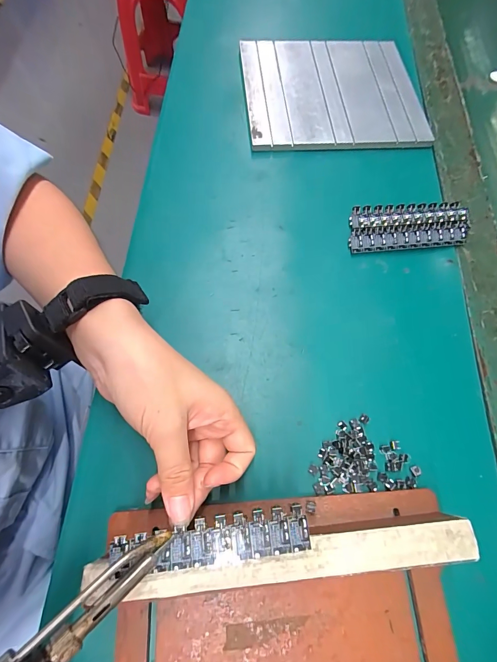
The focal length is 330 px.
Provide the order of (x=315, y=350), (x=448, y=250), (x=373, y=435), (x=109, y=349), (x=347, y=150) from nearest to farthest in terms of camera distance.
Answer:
1. (x=109, y=349)
2. (x=373, y=435)
3. (x=315, y=350)
4. (x=448, y=250)
5. (x=347, y=150)

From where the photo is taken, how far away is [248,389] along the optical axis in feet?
0.833

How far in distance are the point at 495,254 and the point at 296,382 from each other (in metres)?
0.236

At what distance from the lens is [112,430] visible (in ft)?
0.793

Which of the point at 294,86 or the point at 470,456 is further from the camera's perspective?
the point at 294,86

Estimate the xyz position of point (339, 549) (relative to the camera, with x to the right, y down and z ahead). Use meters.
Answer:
(0.051, 0.124, 0.182)

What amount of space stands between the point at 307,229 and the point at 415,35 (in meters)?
0.370

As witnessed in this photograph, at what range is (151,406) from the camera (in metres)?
0.175

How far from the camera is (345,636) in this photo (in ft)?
0.632

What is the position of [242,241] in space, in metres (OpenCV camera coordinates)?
(-0.006, -0.083, 0.304)

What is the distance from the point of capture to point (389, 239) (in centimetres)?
30.2

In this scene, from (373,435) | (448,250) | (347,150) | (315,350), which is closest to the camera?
(373,435)

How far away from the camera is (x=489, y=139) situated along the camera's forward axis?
369mm

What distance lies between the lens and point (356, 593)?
201 mm

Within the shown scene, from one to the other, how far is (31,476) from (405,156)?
0.464 m

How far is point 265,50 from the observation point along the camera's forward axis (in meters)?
0.407

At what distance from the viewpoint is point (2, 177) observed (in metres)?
0.222

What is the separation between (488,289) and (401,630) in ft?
0.891

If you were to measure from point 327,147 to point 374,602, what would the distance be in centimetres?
39.6

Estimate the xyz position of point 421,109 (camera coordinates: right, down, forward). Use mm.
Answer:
(202, -257, 378)

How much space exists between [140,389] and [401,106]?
0.420 metres

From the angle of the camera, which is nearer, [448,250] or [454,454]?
[454,454]

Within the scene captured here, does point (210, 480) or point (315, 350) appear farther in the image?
point (315, 350)
